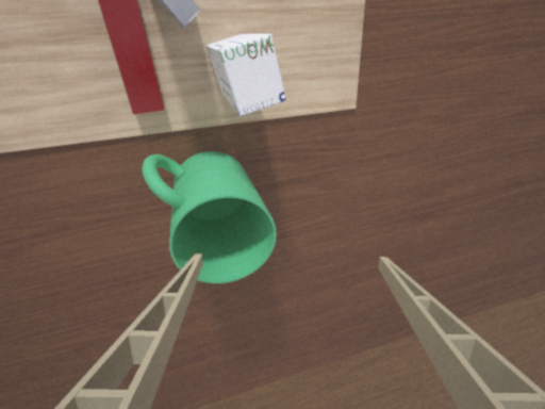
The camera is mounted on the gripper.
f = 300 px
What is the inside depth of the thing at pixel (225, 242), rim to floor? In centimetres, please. 9.0 cm.
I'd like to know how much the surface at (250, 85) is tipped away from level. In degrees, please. 0°.
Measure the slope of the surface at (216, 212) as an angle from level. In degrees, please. 1°.
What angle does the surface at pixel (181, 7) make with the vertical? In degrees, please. 90°.
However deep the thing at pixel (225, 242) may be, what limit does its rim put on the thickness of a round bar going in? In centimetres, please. 7.4 cm.
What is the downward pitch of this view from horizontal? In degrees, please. 57°.
